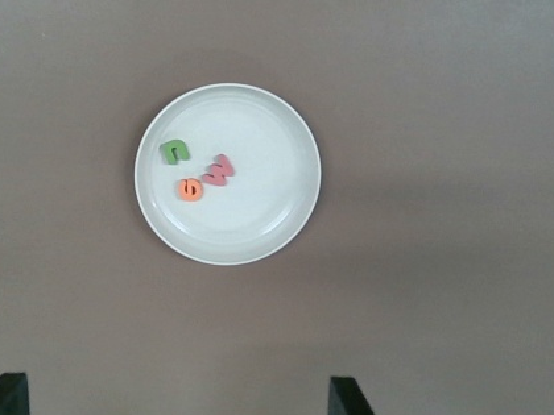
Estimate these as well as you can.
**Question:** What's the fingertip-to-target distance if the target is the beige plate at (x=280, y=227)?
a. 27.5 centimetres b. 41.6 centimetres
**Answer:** b. 41.6 centimetres

